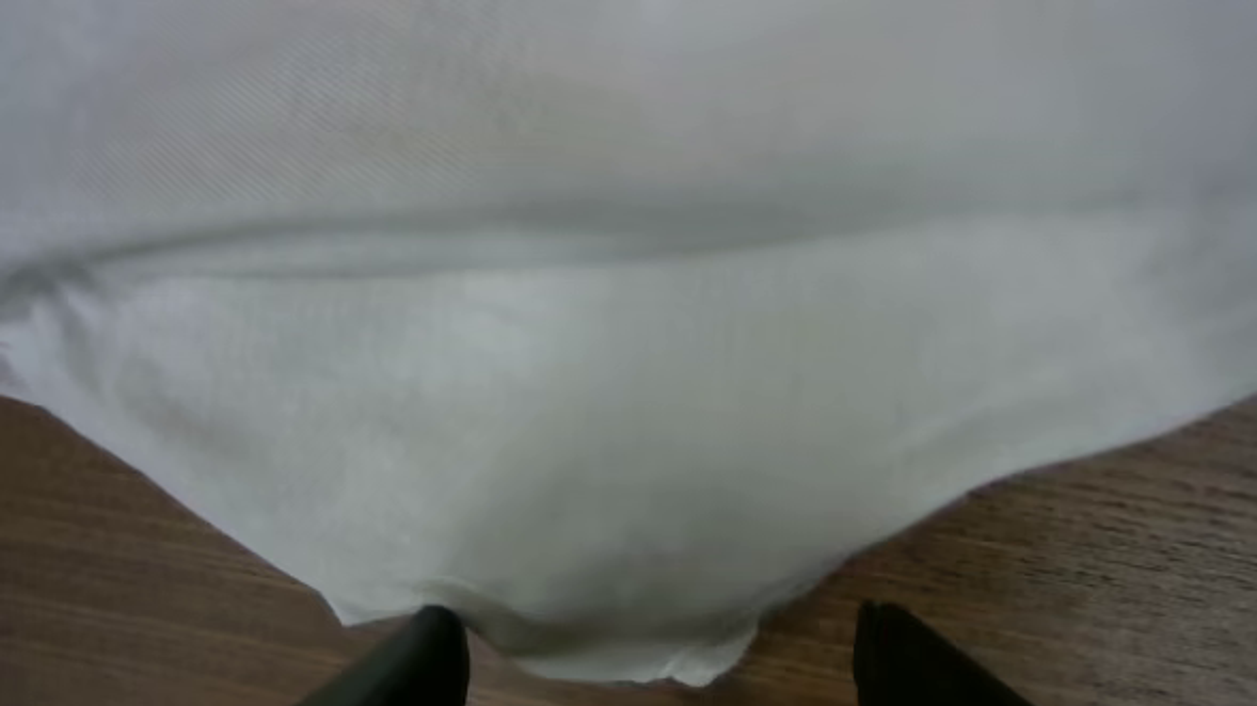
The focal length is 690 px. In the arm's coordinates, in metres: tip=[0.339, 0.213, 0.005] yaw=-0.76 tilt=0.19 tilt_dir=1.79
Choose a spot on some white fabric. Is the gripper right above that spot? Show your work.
White fabric: pixel (562, 297)
Going straight down, the gripper lands at: (694, 554)
Offset right in the picture ≈ -0.021 m
Offset up in the picture ≈ 0.041 m
Picture right, in the arm's axes = (cos(yaw), sin(yaw)) = (cos(-0.76), sin(-0.76)) = (0.725, -0.689)
Picture up, in the arm's axes = (-sin(yaw), cos(yaw)) = (0.689, 0.725)
Move = offset right × picture right + offset up × picture up = -0.021 × (0.725, -0.689) + 0.041 × (0.689, 0.725) = (0.013, 0.044) m
Goal = tip + move = (0.339, 0.213) + (0.013, 0.044) = (0.352, 0.257) m
Length of the move = √(0.013² + 0.044²) = 0.046 m
Lined up (within 0.02 m)? 0.046 ≥ 0.02, so no
